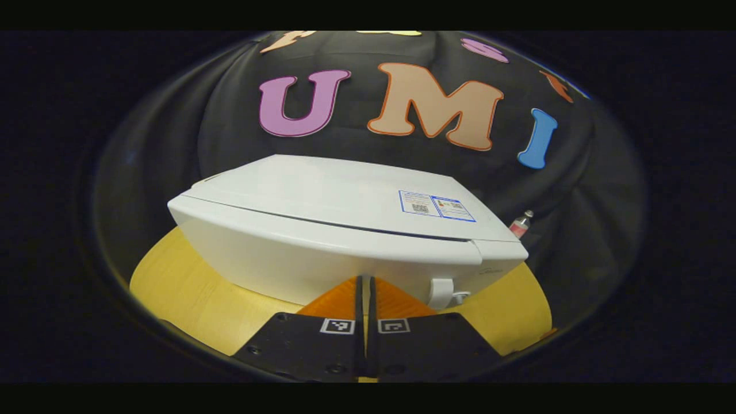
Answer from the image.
How far does the camera sit from the spot at (289, 168)?
a. 10.4 inches b. 17.1 inches
Answer:
a
Camera distance of the spot at (271, 305)?
a. 34.6 inches b. 10.0 inches c. 18.6 inches d. 5.3 inches
Answer:
b
How much further away from here is the spot at (359, 177) than the spot at (428, 233)?
a. 10.2 inches b. 6.7 inches c. 15.5 inches d. 4.4 inches
Answer:
d
Need depth of the handle located at (441, 292) from the camera.
a. 5.5 inches b. 3.6 inches
Answer:
a
Is the spot at (424, 328) out past 4 inches from the camera?
a. Yes b. No
Answer:
b
Tell me which of the spot at (318, 210) and the spot at (387, 152) sits nearer to the lens.
a. the spot at (318, 210) b. the spot at (387, 152)
Answer:
a
How far would I have to move to get from the spot at (318, 210) to the handle located at (441, 292) in a straight line?
a. 5.4 inches b. 10.5 inches
Answer:
a
